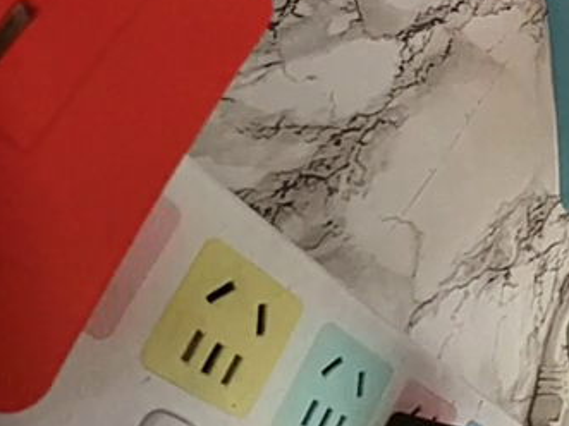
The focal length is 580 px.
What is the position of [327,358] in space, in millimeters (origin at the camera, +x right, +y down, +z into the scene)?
(11, 39, 153)

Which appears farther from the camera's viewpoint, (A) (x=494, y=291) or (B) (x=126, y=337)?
(A) (x=494, y=291)

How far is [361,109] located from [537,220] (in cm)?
13.4

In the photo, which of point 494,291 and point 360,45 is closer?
point 360,45

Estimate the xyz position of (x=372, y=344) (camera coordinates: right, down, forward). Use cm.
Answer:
(2.5, 3.8, 16.3)

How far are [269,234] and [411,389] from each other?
7.4 cm

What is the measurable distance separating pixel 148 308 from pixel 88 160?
7.2cm

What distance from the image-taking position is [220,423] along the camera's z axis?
133mm

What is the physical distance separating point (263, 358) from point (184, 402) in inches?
0.92

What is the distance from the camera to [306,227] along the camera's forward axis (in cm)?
18.7

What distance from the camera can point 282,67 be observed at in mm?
179

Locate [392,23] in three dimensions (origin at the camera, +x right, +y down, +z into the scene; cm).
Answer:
(4.1, -7.2, 21.0)

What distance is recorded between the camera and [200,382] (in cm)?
13.0

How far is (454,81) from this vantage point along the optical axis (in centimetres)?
23.3

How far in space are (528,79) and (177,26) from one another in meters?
0.255

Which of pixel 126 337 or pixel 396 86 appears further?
pixel 396 86

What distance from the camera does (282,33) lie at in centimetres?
17.9

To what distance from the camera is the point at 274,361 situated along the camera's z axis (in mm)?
142

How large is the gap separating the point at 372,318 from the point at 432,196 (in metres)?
0.079

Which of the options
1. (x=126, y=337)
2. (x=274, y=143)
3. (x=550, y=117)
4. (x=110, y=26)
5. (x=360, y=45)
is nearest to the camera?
(x=110, y=26)

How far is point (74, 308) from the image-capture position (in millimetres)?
55

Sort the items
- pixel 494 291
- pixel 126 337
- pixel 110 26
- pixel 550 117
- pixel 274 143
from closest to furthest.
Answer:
1. pixel 110 26
2. pixel 126 337
3. pixel 274 143
4. pixel 494 291
5. pixel 550 117

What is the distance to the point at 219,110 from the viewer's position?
16.6 centimetres
